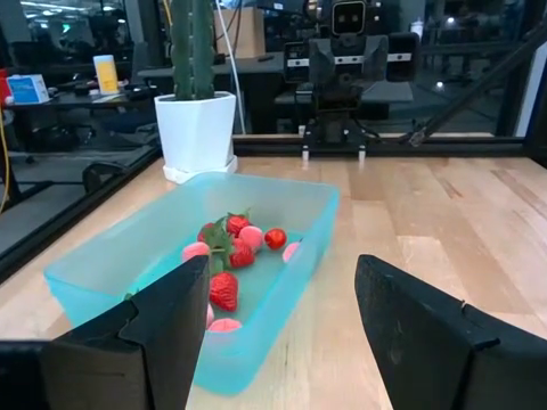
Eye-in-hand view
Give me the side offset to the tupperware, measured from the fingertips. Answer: 14.2 cm to the left, roughly.
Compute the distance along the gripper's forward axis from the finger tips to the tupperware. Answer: I'd say 24.6 cm.
